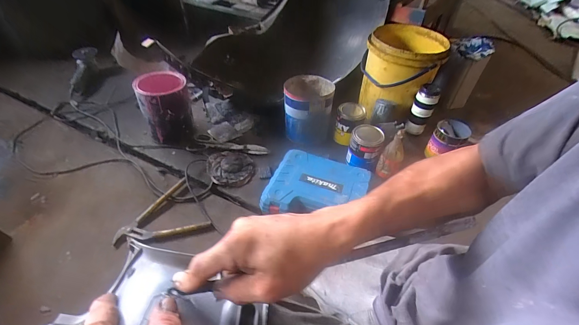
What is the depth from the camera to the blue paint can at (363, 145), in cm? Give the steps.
Edges: (371, 125), (359, 167)
Real size parallel to the image plane: about 14.6 cm
Size in the image = sqrt((371 - 359)^2 + (167 - 125)^2) = 44 px
Focal length: about 280 px
Depth = focal length * real size / size in the image = 280 * 14.6 / 44 = 92.9 cm
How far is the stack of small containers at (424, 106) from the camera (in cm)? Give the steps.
Edges: (433, 83), (409, 133)
Real size parallel to the image plane: about 20.5 cm
Size in the image = sqrt((433 - 409)^2 + (133 - 83)^2) = 55 px
Depth = focal length * real size / size in the image = 280 * 20.5 / 55 = 104.4 cm
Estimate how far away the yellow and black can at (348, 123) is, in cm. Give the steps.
Edges: (347, 102), (347, 146)
Real size parallel to the image plane: about 16.0 cm
Size in the image = 146 - 102 = 44 px
Depth = focal length * real size / size in the image = 280 * 16.0 / 44 = 101.8 cm
